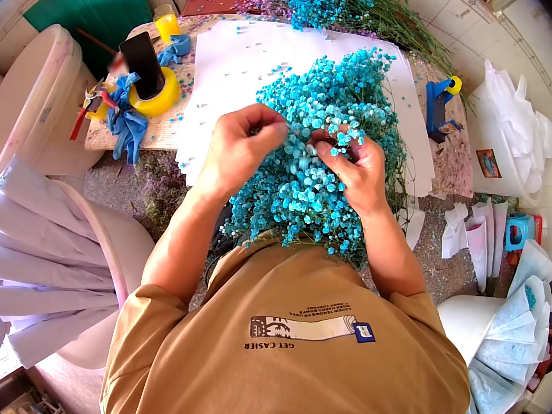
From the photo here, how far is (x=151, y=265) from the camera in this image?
0.284 meters

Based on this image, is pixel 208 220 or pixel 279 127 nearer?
pixel 279 127

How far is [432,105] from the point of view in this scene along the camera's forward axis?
51.7 cm

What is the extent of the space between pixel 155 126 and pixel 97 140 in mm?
196

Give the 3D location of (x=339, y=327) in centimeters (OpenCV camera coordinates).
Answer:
(7.0, 13.1, 21.5)

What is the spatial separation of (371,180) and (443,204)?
4.781 feet

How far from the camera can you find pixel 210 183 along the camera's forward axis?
232 millimetres

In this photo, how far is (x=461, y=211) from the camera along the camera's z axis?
1079 mm

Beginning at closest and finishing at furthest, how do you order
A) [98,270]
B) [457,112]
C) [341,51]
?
[341,51]
[457,112]
[98,270]

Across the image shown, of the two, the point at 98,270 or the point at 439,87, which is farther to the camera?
the point at 98,270

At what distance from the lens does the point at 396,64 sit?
20.79 inches

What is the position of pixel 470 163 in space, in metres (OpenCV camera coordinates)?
(0.693, -0.162, 0.565)

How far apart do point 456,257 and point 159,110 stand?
1.985m

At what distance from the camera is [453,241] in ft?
3.920

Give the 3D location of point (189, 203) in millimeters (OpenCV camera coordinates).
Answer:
(-101, -4, 250)

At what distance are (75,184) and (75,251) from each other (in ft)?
2.792

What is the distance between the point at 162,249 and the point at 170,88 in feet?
1.252

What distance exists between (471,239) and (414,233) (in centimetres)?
66.4

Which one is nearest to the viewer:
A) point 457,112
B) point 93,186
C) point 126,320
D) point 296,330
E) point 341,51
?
point 296,330

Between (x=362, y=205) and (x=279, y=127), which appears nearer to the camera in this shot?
(x=279, y=127)

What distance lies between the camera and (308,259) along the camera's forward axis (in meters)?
0.345

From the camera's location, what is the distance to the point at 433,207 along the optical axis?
1243mm

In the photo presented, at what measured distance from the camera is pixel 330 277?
1.030ft
